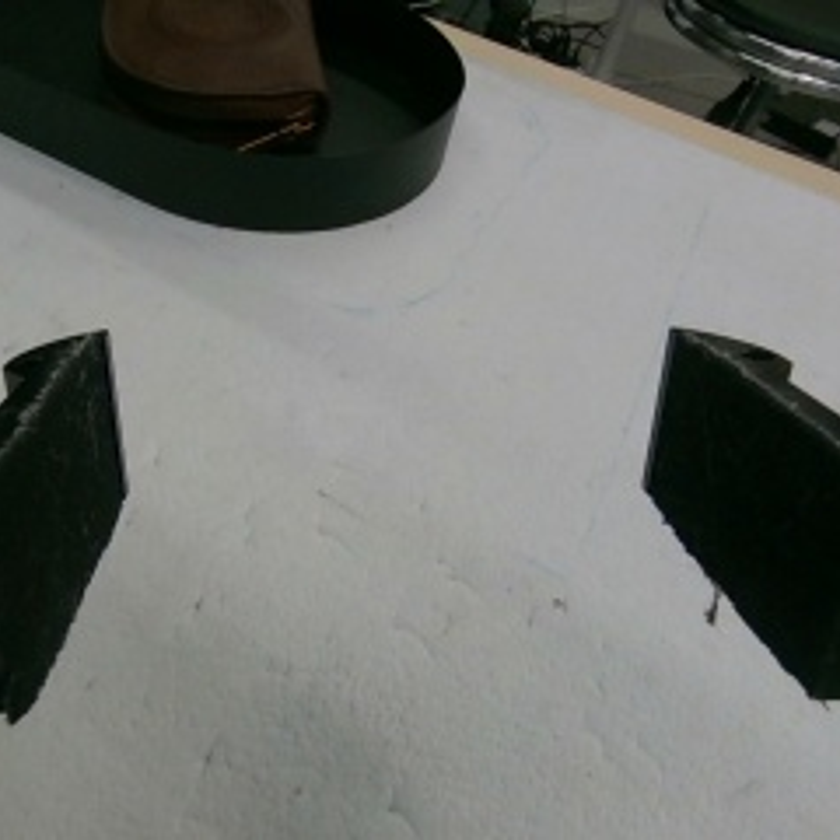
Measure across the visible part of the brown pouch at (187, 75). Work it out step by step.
True size ≈ 7.7 cm
Edges: (113, 75), (323, 75)
Size in the image = 323 − 113 = 210 px
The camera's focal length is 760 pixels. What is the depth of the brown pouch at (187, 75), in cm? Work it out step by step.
Distance = focal length × true size / size in the image = 760 × 7.7 / 210 = 27.9 cm
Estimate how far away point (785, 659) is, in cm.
8.4
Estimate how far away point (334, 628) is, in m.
0.171
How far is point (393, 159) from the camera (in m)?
0.257
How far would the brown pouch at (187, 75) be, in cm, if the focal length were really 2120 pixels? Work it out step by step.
Distance = focal length × true size / size in the image = 2120 × 7.7 / 210 = 77.7 cm
